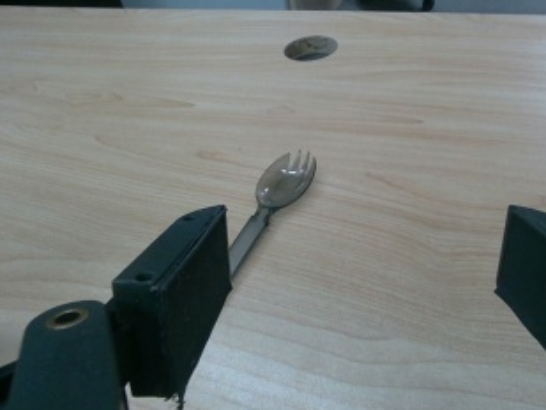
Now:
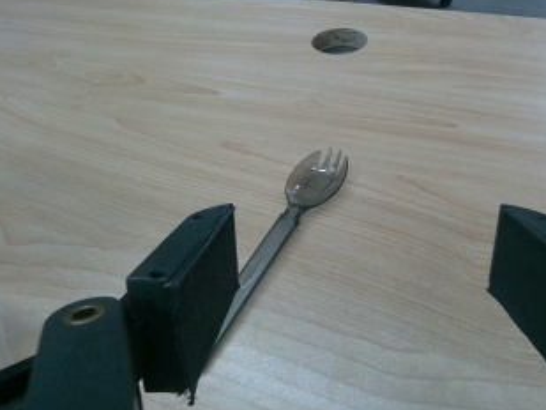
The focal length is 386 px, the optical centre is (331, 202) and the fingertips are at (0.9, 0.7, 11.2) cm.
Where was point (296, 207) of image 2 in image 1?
[266, 208]
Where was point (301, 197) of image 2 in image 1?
[271, 198]
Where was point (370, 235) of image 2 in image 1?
[338, 231]
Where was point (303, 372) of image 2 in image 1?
[272, 364]
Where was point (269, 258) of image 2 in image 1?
[240, 259]
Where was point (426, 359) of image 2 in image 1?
[391, 345]
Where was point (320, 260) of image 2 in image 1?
[290, 258]
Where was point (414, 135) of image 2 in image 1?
[382, 133]
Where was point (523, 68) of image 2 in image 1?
[488, 62]
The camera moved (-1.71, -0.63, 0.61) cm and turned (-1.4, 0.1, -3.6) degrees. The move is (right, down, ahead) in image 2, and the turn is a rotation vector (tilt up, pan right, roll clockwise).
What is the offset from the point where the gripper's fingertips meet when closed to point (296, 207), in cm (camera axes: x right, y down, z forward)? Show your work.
Match in image 1: (266, 208)
Lens distortion: small
Without the rotation = (266, 208) rotated by (1.4, -0.1, 3.6) degrees = (265, 194)
Parallax in x = 265 - 296 = -31 px
Pixels from centre = 265 - 331 = -66 px
Depth = (focal length × move right - pixels from centre × move ahead) / parallax = (386 × (-1.71) - (-66) × 0.61) / (-31) = (-660.06 - (-40.26)) / (-31) = -619.8 / (-31) = 20.0 cm
Right of the camera = (x - centre x) × depth / focal length = (296 - 331) × 20.0 / 386 = -1.8 cm
Down from the camera = (y - centre y) × depth / focal length = (207 - 202) × 20.0 / 386 = 0.3 cm
Offset = (right, down, depth) - fingertips = (-1.8, 0.3, 20.0) - (0.9, 0.7, 11.2) = (-2.7, -0.4, 8.8) cm
Is that point where the fingertips would close? no
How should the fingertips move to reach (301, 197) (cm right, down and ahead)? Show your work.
Match in image 1: (271, 198)
Lens distortion: small
Without the rotation = (271, 198) rotated by (1.4, -0.1, 3.6) degrees = (271, 185)
Parallax in x = 271 - 301 = -30 px
Pixels from centre = 271 - 331 = -60 px
Depth = (focal length × move right - pixels from centre × move ahead) / parallax = (386 × (-1.71) - (-60) × 0.61) / (-30) = (-660.06 - (-36.6)) / (-30) = -623.46 / (-30) = 20.8 cm
Right of the camera = (x - centre x) × depth / focal length = (301 - 331) × 20.8 / 386 = -1.6 cm
Down from the camera = (y - centre y) × depth / focal length = (197 - 202) × 20.8 / 386 = -0.3 cm
Offset = (right, down, depth) - fingertips = (-1.6, -0.3, 20.8) - (0.9, 0.7, 11.2) = (-2.5, -1.0, 9.6) cm
Is that point where the fingertips would close? no
